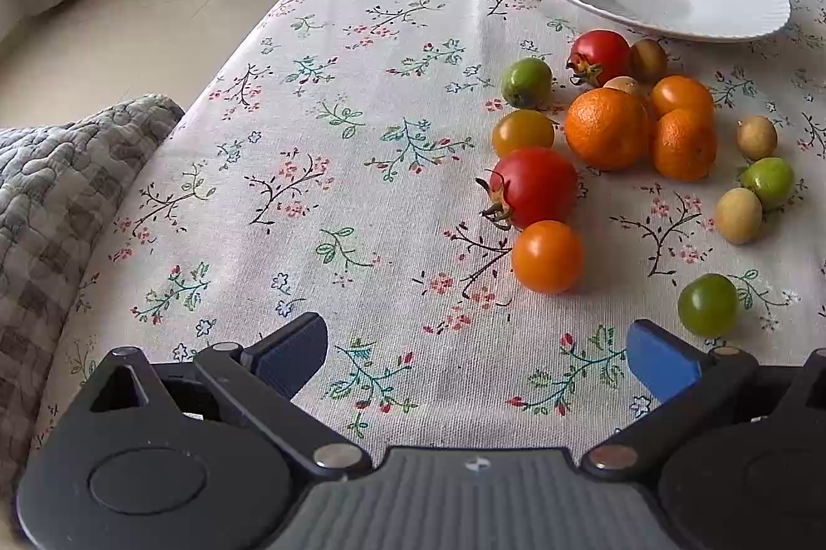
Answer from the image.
Q: Give your best guess for how wide the orange tomato located at (548, 254) is. (Unit: inches)
A: 1.1
Q: How much distance separates the camera from the red tomato located at (600, 54) (inches)?
A: 10.0
